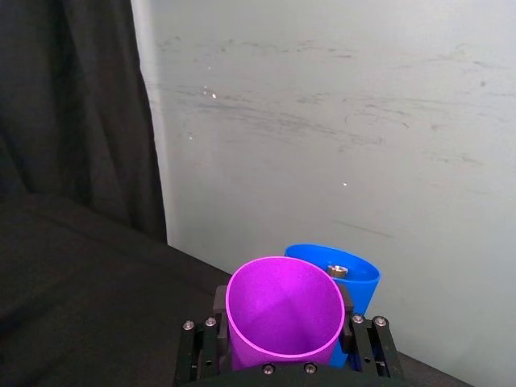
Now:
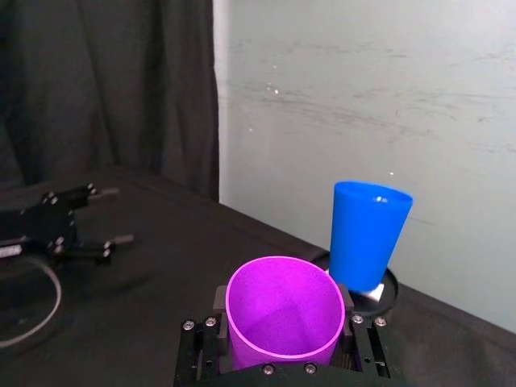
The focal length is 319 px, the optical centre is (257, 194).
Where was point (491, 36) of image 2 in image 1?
[440, 35]
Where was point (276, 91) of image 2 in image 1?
[213, 95]
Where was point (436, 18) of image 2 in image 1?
[381, 13]
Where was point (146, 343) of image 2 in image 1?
out of view
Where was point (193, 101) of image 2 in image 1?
[120, 110]
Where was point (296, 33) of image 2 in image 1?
[229, 29]
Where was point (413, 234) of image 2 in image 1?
[370, 246]
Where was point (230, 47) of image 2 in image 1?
[157, 46]
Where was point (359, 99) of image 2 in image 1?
[305, 104]
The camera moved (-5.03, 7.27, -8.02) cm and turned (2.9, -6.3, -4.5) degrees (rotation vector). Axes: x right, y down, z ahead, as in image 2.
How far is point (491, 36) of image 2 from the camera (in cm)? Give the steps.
In image 1: (440, 35)
Lens distortion: small
Corrected for the turn = (440, 35) rotated by (-2.9, 6.3, 4.5) degrees = (497, 61)
Parallax in y = 61 − 36 = 25 px
Pixels from centre = 61 − 194 = -133 px
Depth = (focal length × move down − pixels from centre × move ahead) / parallax = (319 × 7.27 − (-133) × (-8.02)) / 25 = (2319.13 − 1066.66) / 25 = 1252.47 / 25 = 50.1 cm
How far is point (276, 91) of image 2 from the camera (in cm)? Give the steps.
In image 1: (213, 95)
Lens distortion: small
Corrected for the turn = (213, 95) rotated by (-2.9, 6.3, 4.5) degrees = (256, 111)
Parallax in x = 256 − 276 = -20 px
Pixels from centre = 256 − 257 = -1 px
Depth = (focal length × move right − pixels from centre × move ahead) / parallax = (319 × (-5.03) − (-1) × (-8.02)) / (-20) = (-1604.57 − 8.02) / (-20) = -1612.59 / (-20) = 80.6 cm
